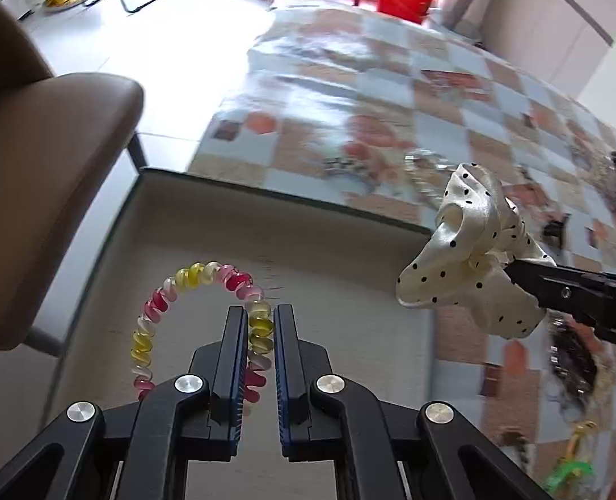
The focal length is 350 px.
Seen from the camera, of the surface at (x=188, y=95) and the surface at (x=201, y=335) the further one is the surface at (x=188, y=95).
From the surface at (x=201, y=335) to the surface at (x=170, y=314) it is 1.0 inches.
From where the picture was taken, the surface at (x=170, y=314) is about 8.2 inches away.
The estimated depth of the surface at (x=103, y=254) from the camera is 7.4 inches.
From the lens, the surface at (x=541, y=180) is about 13.5 inches away.
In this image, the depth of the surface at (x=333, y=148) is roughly 11.9 inches.
